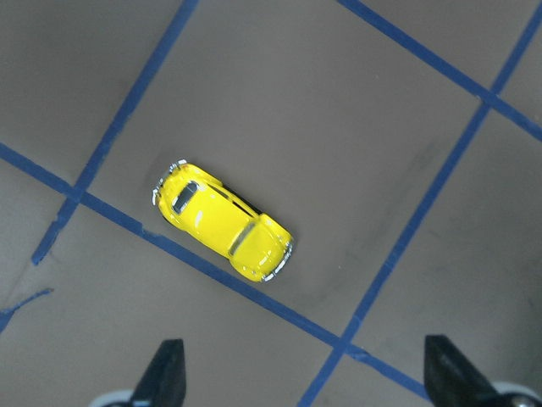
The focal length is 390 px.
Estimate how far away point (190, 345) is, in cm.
32.2
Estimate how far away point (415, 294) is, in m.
0.334
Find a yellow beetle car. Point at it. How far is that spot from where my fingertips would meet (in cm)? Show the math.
Where the fingertips would meet: pixel (302, 348), depth ≈ 16.0 cm
Yellow beetle car: pixel (190, 198), depth ≈ 28.3 cm
Forward = object depth − fingertip depth = 28.3 − 16.0 = 12.3 cm
Right of the fingertips ≈ -7.2 cm
Down from the fingertips ≈ -6.1 cm
Straight-line distance = √(forward² + right² + down²) = √(12.3² + (-7.2)² + (-6.1)²) = 15.5 cm
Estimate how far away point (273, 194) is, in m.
0.320
